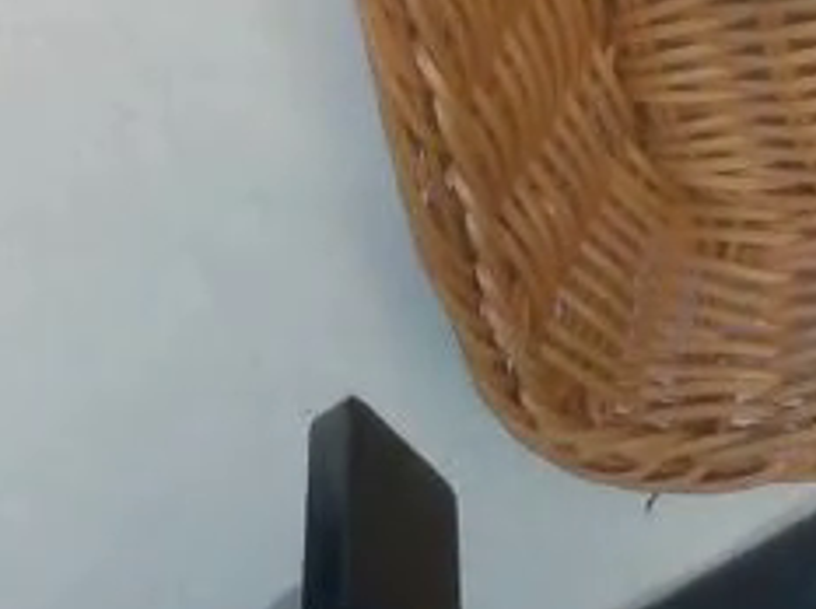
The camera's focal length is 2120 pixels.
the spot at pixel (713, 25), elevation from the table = 0.6 inches
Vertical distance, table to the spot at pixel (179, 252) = 0.0 inches
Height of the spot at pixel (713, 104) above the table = 0.6 inches
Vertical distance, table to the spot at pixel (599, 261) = 1.4 inches
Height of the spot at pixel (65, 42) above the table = 0.0 inches
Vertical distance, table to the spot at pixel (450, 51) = 2.3 inches
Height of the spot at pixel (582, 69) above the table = 0.9 inches
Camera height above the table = 15.4 inches
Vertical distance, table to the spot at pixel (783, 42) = 0.6 inches
